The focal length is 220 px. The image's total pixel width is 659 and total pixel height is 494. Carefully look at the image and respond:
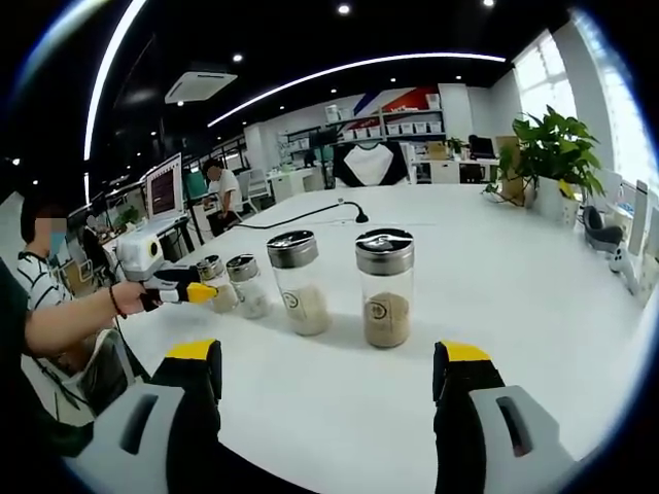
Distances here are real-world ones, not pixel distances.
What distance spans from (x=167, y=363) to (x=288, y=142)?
6.288m

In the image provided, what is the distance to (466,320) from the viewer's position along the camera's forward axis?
0.714 feet

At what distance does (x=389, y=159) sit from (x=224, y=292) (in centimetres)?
125.5

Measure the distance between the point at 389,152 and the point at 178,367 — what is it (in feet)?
4.680

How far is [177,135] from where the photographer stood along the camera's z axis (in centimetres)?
152.4

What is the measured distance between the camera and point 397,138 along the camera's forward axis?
4254 millimetres

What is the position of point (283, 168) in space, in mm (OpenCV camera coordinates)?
(-851, -1542, 4028)

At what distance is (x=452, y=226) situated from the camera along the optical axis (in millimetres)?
478

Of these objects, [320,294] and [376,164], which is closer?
[320,294]

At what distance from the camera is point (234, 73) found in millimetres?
2188

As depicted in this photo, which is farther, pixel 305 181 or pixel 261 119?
pixel 261 119

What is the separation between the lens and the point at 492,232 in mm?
408

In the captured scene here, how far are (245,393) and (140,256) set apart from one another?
257 millimetres

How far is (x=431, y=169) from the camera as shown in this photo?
7.931 feet

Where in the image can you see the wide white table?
(535, 308)

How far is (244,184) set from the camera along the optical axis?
254.1 cm

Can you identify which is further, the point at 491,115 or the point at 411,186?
the point at 491,115

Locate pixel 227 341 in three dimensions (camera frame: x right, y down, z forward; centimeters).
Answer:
(-13.9, 13.2, 26.0)
